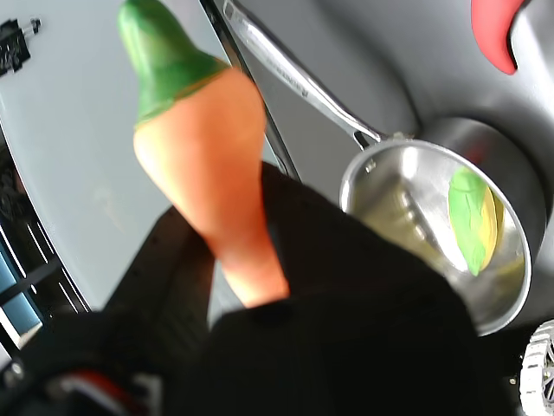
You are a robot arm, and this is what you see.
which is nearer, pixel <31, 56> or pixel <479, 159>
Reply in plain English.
Checking pixel <31, 56> against pixel <479, 159>, the one with less depth is pixel <479, 159>.
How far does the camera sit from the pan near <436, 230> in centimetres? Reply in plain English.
The estimated depth of the pan near <436, 230> from the camera is 40.3 cm.
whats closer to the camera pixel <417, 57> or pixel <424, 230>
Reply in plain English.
Of pixel <417, 57> and pixel <424, 230>, the camera is closer to pixel <417, 57>.
